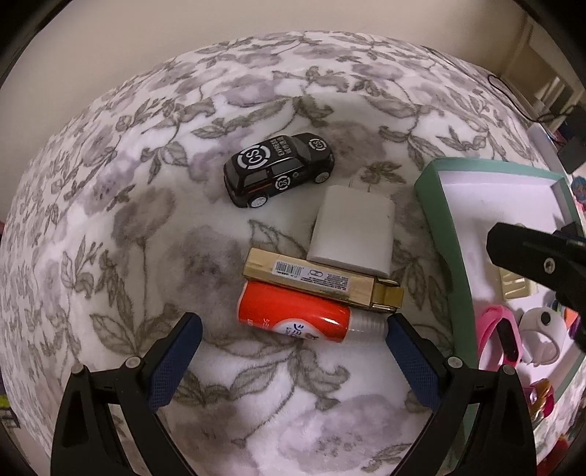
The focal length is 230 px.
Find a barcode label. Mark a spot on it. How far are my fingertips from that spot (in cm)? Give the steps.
Where the fingertips would meet: at (291, 310), depth ≈ 13.1 cm
Barcode label: at (288, 270), depth ≈ 10.7 cm
Ahead = object depth − fingertip depth = 10.7 − 13.1 = -2.4 cm
Right of the fingertips ≈ -0.2 cm
Down from the fingertips ≈ -2.6 cm
Total distance = √(ahead² + right² + down²) = √((-2.4)² + (-0.2)² + (-2.6)²) = 3.5 cm
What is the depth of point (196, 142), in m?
0.159
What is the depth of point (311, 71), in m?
0.183
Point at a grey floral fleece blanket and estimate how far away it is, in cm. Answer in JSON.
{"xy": [125, 230], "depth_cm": 14.1}
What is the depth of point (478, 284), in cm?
11.4
